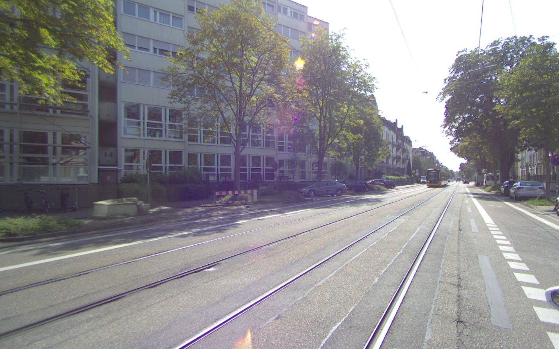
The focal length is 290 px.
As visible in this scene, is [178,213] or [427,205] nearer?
[178,213]

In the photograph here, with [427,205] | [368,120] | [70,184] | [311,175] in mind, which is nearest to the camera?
[427,205]

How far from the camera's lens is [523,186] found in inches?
808

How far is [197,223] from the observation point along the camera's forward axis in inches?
363

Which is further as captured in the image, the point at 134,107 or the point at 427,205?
the point at 134,107

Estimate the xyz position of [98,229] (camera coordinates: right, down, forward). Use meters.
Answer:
(-5.39, 1.50, 8.43)

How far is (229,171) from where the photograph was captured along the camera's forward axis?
105ft

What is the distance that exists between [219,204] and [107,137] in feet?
70.0

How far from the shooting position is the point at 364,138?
126 ft

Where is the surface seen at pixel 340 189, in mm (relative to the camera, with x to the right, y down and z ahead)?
(5565, 1187, 27050)

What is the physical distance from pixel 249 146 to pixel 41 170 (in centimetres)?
1932

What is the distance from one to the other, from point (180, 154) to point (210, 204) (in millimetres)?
12250

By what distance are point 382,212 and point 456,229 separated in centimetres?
392

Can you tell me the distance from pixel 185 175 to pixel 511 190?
80.2 feet

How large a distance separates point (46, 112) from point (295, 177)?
2511cm

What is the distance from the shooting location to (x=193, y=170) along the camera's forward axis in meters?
22.6

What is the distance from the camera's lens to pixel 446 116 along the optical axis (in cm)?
3097

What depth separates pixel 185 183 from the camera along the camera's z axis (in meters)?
20.3

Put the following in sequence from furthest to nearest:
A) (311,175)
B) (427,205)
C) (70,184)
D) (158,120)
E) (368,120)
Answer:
1. (311,175)
2. (368,120)
3. (158,120)
4. (70,184)
5. (427,205)

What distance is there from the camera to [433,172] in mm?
54954

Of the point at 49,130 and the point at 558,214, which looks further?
the point at 49,130

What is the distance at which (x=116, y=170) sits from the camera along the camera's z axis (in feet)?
78.9

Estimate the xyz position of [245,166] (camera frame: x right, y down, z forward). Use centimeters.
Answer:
(-404, -109, 3211)
